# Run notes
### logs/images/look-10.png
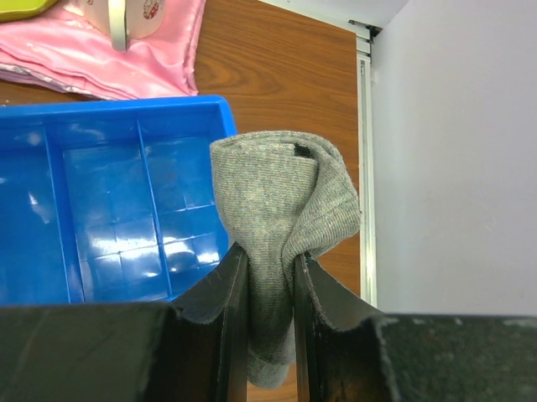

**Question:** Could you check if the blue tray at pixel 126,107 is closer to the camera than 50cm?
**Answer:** yes

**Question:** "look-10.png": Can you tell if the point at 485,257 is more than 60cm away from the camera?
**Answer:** no

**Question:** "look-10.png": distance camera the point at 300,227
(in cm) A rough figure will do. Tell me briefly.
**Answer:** 12cm from the camera.

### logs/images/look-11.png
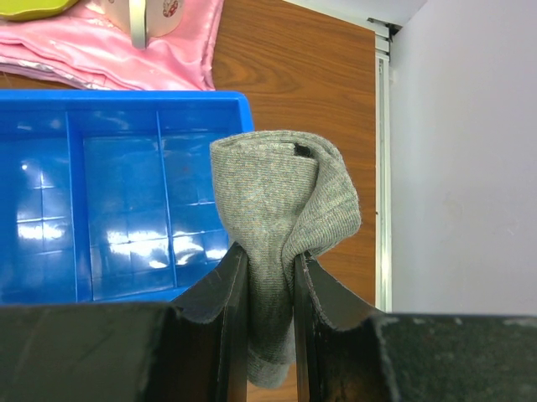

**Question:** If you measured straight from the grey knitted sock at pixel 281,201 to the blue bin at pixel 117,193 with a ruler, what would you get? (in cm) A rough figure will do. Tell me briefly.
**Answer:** About 30cm, straight-line.

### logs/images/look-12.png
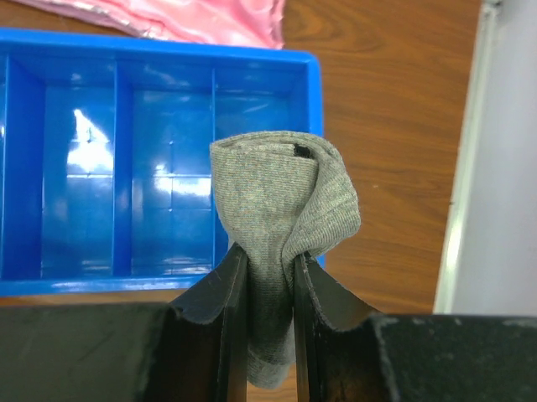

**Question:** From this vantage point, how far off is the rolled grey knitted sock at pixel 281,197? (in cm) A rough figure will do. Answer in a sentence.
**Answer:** The rolled grey knitted sock at pixel 281,197 sits about 12cm away.

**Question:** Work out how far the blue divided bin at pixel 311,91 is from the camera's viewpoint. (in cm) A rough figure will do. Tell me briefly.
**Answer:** Approximately 29cm.

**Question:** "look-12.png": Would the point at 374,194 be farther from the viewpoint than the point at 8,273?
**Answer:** yes

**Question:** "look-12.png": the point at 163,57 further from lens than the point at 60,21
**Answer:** no

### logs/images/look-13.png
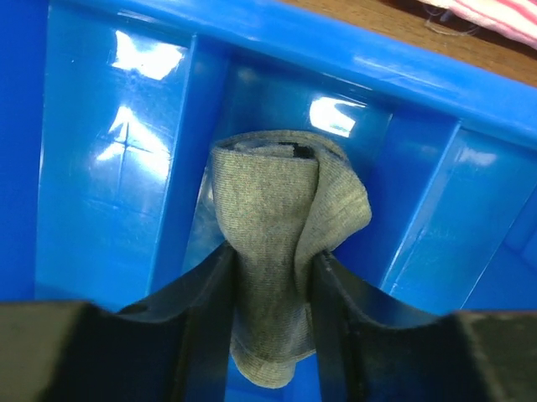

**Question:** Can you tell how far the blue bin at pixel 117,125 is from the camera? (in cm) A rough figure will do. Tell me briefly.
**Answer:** 16cm.

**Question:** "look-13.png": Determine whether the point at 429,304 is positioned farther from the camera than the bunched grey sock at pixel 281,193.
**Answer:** yes

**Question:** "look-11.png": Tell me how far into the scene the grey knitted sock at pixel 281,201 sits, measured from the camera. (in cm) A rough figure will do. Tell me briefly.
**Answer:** Depth: 12cm.

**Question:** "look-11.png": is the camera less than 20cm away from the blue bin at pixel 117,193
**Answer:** no

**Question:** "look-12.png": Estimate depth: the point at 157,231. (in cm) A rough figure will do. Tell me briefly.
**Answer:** Looks like 33cm.

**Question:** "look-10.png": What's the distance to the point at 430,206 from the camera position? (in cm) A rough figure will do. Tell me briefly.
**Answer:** 42cm or so.

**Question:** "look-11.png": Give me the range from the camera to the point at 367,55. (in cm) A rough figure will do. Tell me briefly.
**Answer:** 52cm, roughly.

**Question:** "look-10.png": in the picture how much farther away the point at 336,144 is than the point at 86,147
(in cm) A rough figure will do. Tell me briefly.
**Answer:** 12cm more distance.

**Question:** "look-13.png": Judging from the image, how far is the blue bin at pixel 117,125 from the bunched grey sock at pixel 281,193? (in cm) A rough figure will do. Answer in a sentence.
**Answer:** That's roughly 9cm.

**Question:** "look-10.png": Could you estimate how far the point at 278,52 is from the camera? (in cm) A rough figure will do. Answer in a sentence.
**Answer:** The camera is 49cm from the point at 278,52.

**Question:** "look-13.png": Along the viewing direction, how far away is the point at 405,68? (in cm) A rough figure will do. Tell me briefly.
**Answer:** Looks like 7cm.

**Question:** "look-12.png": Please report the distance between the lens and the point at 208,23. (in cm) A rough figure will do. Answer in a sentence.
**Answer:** It's 34cm away.

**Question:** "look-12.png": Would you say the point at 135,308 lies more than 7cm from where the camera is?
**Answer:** no

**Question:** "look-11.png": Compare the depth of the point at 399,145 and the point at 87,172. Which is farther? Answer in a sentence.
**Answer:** That's the point at 399,145.

